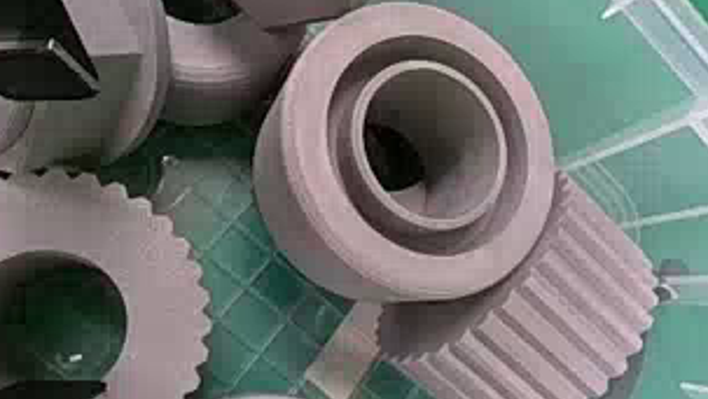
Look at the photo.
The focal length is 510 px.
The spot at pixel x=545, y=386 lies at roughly 167 mm from the camera.
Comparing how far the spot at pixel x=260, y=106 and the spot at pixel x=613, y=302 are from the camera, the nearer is the spot at pixel x=613, y=302.
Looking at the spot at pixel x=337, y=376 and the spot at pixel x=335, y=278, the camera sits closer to the spot at pixel x=335, y=278.
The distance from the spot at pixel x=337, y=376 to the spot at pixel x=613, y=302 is 126 mm.
